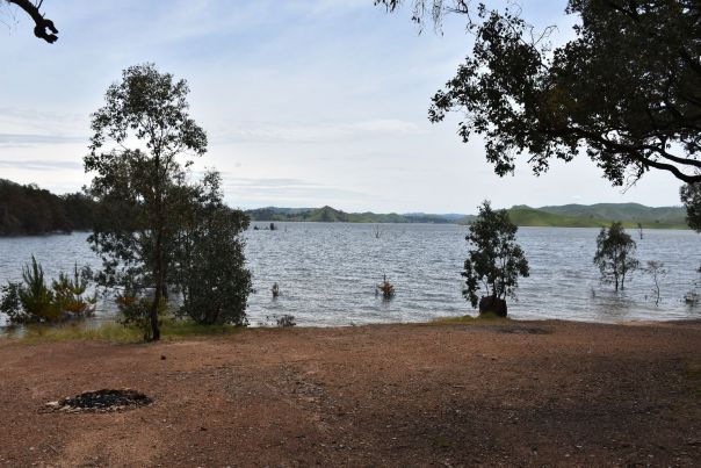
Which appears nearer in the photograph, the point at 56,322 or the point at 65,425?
the point at 65,425

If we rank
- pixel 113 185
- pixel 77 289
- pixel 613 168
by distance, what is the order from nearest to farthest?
1. pixel 613 168
2. pixel 113 185
3. pixel 77 289

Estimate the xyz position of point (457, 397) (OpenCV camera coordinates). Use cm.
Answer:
(212, 323, 1111)

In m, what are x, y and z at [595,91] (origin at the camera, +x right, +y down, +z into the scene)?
(4.58, -2.66, 10.51)

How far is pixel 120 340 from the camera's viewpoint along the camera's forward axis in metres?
20.3

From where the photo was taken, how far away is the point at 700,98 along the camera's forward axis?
12.2m

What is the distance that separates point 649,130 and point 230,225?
17.7m

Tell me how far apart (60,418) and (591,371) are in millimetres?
11399

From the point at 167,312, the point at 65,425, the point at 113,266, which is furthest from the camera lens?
the point at 113,266

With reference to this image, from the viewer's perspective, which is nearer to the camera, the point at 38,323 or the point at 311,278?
the point at 38,323

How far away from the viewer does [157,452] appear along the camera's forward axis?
8.34 metres

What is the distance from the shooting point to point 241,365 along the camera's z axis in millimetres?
14852

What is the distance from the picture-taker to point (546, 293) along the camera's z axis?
179 feet

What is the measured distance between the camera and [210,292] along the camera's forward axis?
24.1 meters

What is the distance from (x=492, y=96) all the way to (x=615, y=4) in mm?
2896

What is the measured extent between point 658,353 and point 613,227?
45.0 metres

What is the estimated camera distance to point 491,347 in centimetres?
1725

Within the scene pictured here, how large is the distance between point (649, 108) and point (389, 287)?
3869 centimetres

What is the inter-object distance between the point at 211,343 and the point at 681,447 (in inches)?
584

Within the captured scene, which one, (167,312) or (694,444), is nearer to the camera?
(694,444)

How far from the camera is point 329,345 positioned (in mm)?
18375

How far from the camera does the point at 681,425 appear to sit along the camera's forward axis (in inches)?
353

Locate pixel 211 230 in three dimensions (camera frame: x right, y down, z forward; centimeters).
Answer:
(-609, -15, 2477)
